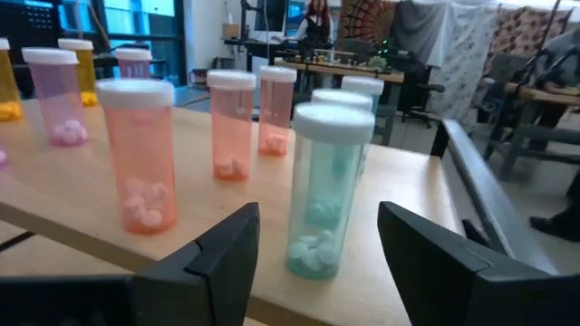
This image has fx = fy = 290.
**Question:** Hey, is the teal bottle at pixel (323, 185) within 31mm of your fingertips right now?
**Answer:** Yes

